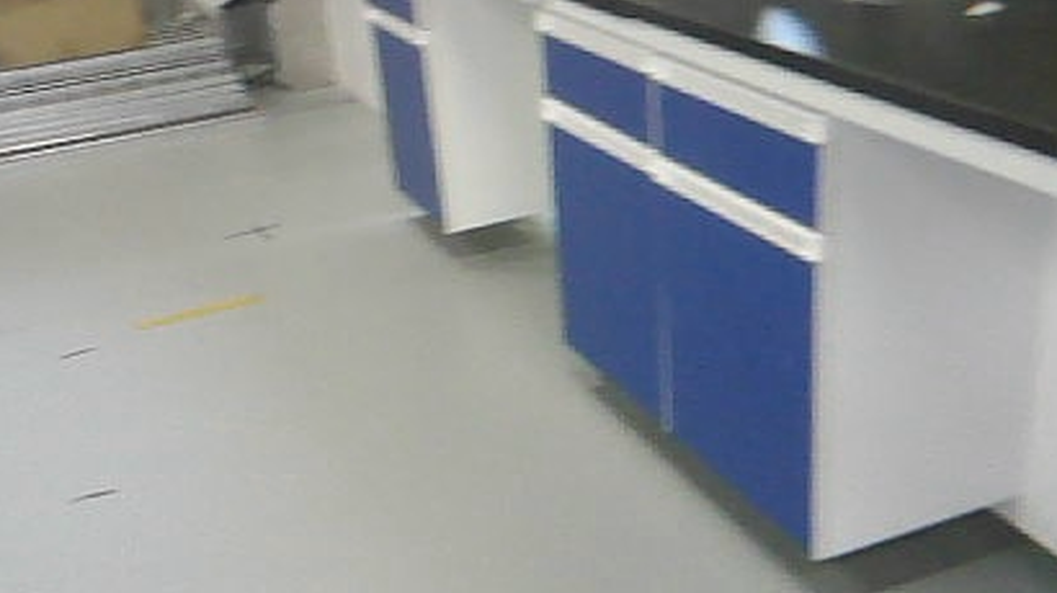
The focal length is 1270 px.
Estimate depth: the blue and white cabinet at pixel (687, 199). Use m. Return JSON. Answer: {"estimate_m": 1.727}
